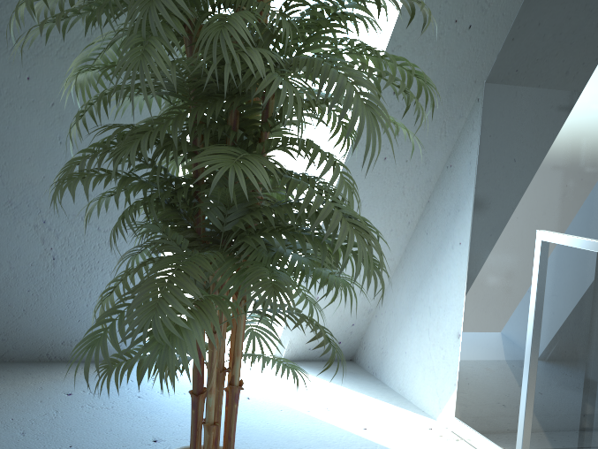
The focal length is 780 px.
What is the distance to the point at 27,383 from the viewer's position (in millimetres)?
3271

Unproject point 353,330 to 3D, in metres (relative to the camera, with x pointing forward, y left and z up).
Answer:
(3.93, -0.27, -0.52)

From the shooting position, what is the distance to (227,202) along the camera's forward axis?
1748 millimetres

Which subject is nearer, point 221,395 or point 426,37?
point 221,395

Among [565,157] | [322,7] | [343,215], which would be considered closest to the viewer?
[343,215]

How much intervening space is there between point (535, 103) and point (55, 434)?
6.65 ft

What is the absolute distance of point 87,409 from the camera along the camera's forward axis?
9.89 ft

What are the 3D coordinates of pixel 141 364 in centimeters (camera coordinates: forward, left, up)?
(184, 37, -33)

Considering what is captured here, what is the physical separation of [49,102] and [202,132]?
1.06 meters

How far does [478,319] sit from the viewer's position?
9.87 ft

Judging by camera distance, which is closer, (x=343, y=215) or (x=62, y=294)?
(x=343, y=215)

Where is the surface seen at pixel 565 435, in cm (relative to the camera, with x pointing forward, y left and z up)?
(252, -83, -66)

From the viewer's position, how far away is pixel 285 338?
3861mm

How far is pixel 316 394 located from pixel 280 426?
0.47m

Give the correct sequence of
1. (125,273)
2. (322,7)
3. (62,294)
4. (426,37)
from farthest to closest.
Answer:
(62,294) > (426,37) > (125,273) > (322,7)

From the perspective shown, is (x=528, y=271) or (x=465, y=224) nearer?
(x=528, y=271)

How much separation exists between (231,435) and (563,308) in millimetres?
1211

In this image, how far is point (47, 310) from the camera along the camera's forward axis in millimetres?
3372

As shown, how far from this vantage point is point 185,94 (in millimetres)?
1779

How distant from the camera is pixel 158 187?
170 centimetres

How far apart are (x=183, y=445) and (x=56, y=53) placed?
4.65ft

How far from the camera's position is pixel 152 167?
1.81 m

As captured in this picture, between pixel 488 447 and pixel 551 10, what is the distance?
5.08 ft
